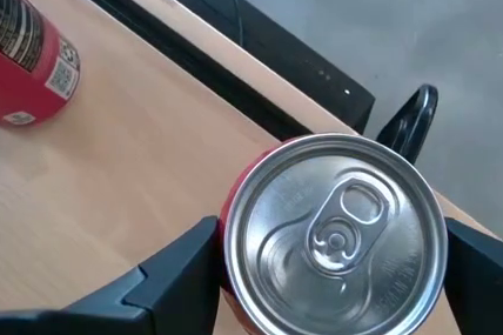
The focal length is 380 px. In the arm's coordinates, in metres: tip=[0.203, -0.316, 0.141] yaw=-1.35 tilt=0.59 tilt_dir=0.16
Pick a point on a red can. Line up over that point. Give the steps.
Red can: at (333, 249)
Going straight down, the gripper lands at: (339, 235)
Offset right in the image ≈ -0.004 m
Offset up in the image ≈ -0.004 m
Image right, in the arm's axes = (cos(yaw), sin(yaw)) = (cos(-1.35), sin(-1.35)) = (0.219, -0.976)
Image up, in the arm's axes = (-sin(yaw), cos(yaw)) = (0.976, 0.219)
Move = offset right × image right + offset up × image up = -0.004 × (0.219, -0.976) + (-0.004) × (0.976, 0.219) = (-0.005, 0.003) m
Target = tip + move = (0.203, -0.316) + (-0.005, 0.003) = (0.198, -0.313) m
Length of the move = √((-0.005)² + 0.003²) = 0.006 m
Lined up to begin with (within 0.02 m)? 0.006 < 0.02, so yes
